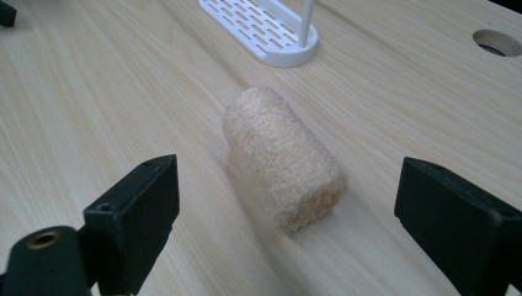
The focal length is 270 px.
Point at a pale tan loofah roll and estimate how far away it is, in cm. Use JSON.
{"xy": [294, 170], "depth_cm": 13.6}
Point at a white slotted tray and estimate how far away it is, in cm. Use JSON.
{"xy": [260, 21], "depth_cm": 29.3}
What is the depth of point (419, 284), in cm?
15.2
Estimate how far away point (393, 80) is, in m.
0.25
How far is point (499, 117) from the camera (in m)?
0.23
